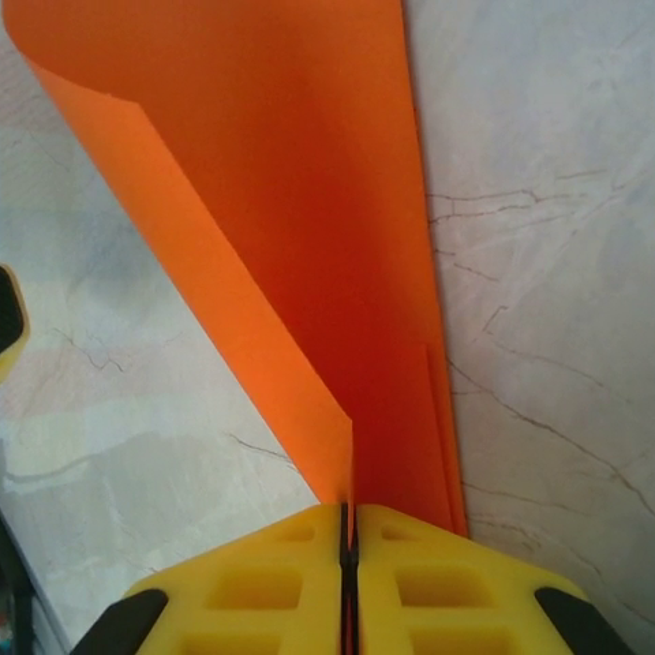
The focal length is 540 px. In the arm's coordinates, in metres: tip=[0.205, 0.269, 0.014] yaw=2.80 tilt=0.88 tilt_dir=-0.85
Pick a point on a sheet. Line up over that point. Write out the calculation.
Sheet: pixel (307, 205)
Going straight down, the gripper lands at: (376, 520)
Offset right in the picture ≈ 0.000 m
Offset up in the picture ≈ 0.055 m
Picture right, in the arm's axes = (cos(yaw), sin(yaw)) = (cos(2.80), sin(2.80)) = (-0.942, 0.335)
Picture up, in the arm's axes = (-sin(yaw), cos(yaw)) = (-0.335, -0.942)
Move = offset right × picture right + offset up × picture up = 0.000 × (-0.942, 0.335) + 0.055 × (-0.335, -0.942) = (-0.018, -0.052) m
New position = tip + move = (0.205, 0.269) + (-0.018, -0.052) = (0.187, 0.217) m
Length of the move = √((-0.018)² + (-0.052)²) = 0.055 m
Lined up to begin with (within 0.02 m)? 0.055 ≥ 0.02, so no
